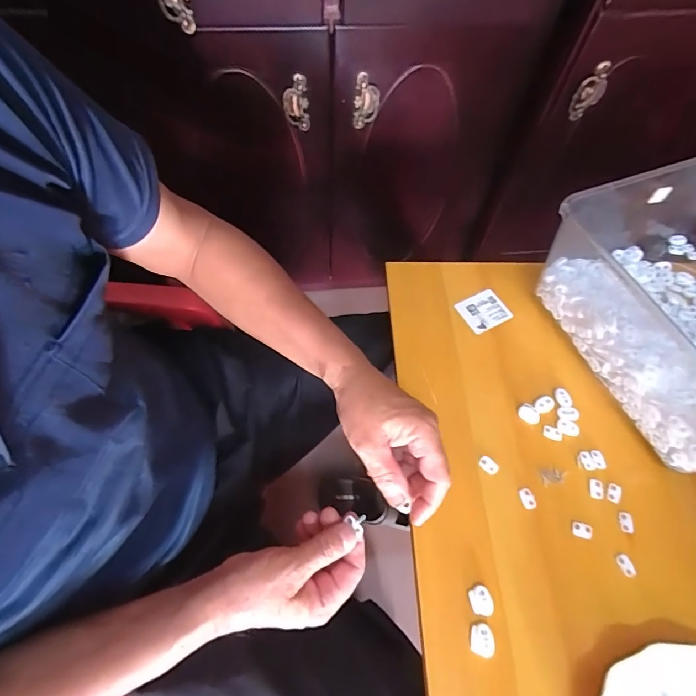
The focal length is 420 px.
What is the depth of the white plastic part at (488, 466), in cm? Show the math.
Opposite edges: (479, 458), (497, 472)
True size ≈ 2.4 cm
Size in the image = sqrt((497 - 479)^2 + (472 - 458)^2) = 23 px
Distance = focal length * true size / size in the image = 420 * 2.4 / 23 = 43.8 cm
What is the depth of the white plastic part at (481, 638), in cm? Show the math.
Opposite edges: (482, 622), (482, 658)
True size ≈ 3.1 cm
Size in the image = 658 - 622 = 36 px
Distance = focal length * true size / size in the image = 420 * 3.1 / 36 = 36.2 cm
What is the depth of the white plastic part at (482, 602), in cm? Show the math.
Opposite edges: (480, 584), (481, 616)
True size ≈ 2.9 cm
Size in the image = sqrt((481 - 480)^2 + (616 - 584)^2) = 32 px
Distance = focal length * true size / size in the image = 420 * 2.9 / 32 = 38.1 cm
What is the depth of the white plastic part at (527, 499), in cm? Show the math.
Opposite edges: (522, 487), (533, 510)
True size ≈ 2.5 cm
Size in the image = sqrt((533 - 522)^2 + (510 - 487)^2) = 25 px
Distance = focal length * true size / size in the image = 420 * 2.5 / 25 = 42.0 cm
